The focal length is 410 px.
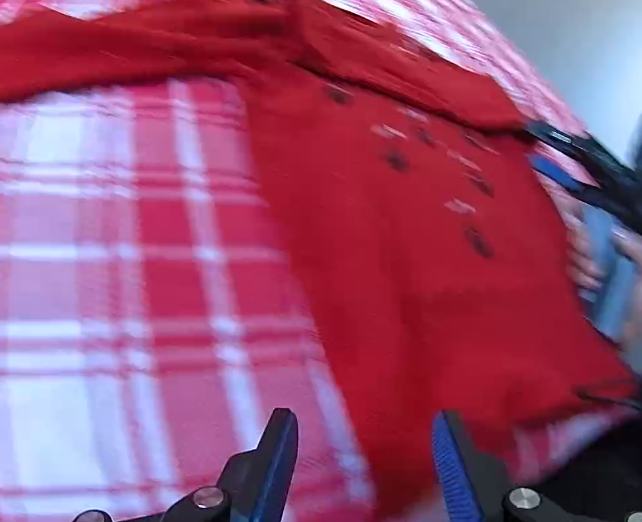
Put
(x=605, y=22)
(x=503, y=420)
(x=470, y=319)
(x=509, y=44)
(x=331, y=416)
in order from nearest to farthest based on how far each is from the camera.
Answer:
(x=331, y=416) < (x=503, y=420) < (x=470, y=319) < (x=509, y=44) < (x=605, y=22)

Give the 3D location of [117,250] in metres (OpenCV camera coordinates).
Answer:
(-0.099, -0.008, 0.182)

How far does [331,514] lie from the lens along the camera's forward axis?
15.5cm

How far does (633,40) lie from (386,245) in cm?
213.8

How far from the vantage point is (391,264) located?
0.791 feet

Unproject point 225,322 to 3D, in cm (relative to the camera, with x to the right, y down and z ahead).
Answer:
(-4.5, 2.8, 18.7)

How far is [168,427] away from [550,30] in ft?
8.357

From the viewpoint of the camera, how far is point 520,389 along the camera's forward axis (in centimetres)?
22.3

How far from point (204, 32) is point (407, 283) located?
0.908 feet

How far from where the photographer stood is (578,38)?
164.3 cm

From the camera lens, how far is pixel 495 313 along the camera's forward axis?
10.13 inches

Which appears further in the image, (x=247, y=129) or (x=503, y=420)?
(x=247, y=129)

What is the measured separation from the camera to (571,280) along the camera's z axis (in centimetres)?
33.1

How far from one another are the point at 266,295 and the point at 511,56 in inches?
40.62

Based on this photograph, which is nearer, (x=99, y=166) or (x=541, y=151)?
(x=99, y=166)

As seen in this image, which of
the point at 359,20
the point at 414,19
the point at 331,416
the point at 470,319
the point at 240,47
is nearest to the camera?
the point at 331,416

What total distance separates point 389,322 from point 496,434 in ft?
0.295

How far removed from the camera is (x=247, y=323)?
0.626 ft

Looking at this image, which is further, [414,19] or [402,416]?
[414,19]

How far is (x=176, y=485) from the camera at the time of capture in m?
0.138

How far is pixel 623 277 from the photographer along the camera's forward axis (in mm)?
299

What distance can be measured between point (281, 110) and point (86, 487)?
0.263 meters

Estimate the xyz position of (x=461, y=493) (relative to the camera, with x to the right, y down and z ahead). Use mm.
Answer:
(32, 53, 78)
